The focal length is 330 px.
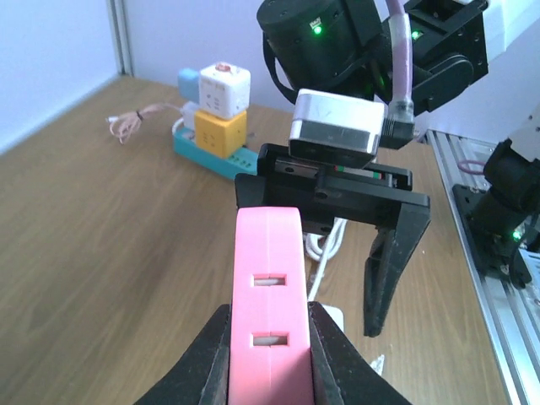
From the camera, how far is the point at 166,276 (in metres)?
0.382

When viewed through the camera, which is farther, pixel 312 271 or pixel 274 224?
pixel 312 271

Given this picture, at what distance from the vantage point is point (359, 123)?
15.1cm

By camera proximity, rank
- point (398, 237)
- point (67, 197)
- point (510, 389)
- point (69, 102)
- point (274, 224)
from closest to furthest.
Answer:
point (274, 224), point (398, 237), point (510, 389), point (67, 197), point (69, 102)

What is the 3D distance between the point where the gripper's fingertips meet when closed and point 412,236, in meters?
0.132

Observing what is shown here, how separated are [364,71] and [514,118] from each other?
0.630 m

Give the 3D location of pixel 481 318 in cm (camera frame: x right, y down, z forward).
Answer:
(25.9, 13.7, 39.9)

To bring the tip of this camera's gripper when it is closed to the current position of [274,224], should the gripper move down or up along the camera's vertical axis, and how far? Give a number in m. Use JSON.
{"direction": "up", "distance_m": 0.030}

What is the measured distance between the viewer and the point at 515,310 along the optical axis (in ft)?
1.363

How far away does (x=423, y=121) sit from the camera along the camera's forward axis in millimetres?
741

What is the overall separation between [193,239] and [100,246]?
11.1 cm

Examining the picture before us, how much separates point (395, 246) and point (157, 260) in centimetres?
29.3

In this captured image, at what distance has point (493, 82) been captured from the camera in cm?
66.2

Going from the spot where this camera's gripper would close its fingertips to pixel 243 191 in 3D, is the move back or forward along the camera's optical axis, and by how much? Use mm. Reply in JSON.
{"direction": "forward", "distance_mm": 110}

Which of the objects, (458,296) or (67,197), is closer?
(458,296)

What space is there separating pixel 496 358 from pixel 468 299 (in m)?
0.074

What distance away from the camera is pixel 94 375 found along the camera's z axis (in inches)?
11.65

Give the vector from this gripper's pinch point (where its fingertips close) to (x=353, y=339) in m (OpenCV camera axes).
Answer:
(0.091, 0.110, 0.261)

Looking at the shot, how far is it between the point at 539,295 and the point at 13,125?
2.662 ft

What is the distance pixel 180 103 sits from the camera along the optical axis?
0.688m

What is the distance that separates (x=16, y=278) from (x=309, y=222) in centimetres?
32.7

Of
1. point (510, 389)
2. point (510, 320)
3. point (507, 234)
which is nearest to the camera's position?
point (510, 389)

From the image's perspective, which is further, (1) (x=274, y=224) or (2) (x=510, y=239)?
(2) (x=510, y=239)

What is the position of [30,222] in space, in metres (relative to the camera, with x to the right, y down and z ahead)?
(-0.298, 0.020, 0.411)

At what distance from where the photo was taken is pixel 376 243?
22.9 cm

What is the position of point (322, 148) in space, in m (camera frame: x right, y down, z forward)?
(0.025, -0.027, 0.156)

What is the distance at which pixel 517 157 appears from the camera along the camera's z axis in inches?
16.64
